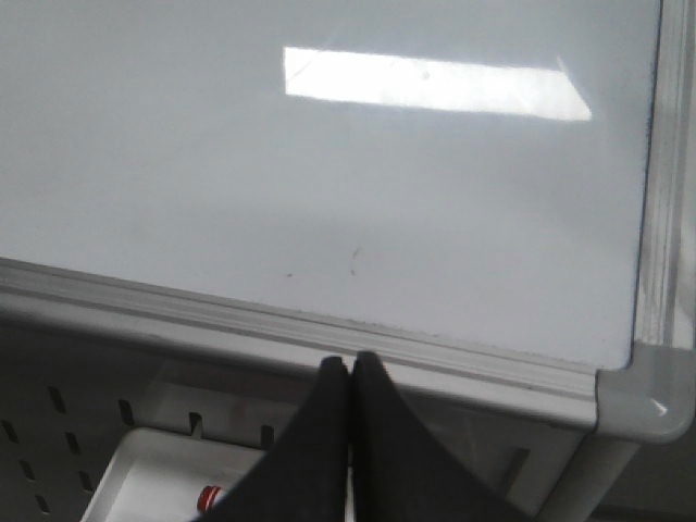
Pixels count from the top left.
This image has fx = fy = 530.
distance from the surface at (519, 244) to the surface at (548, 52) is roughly 7.5 cm
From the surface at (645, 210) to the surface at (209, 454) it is 26.6 cm.
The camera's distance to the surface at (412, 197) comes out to 19.6 cm.
